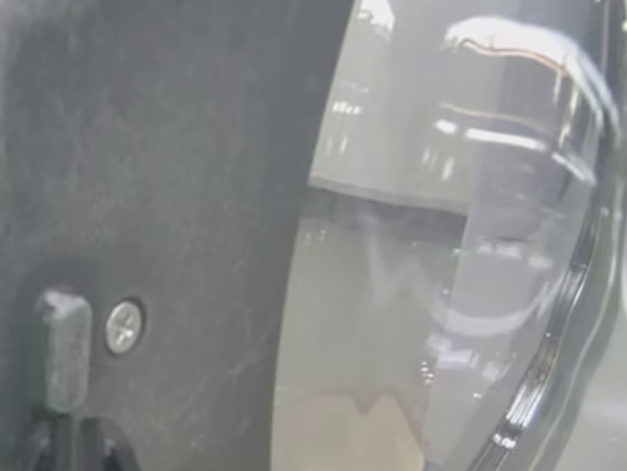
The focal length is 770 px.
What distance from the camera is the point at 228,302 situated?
0.127 metres

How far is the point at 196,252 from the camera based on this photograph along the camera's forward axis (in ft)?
0.382

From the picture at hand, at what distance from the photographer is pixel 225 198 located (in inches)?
4.74

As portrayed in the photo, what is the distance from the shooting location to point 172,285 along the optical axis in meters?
0.113

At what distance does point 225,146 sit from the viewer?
0.119m

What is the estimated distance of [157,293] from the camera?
110 millimetres

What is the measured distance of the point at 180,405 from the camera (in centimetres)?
12.0
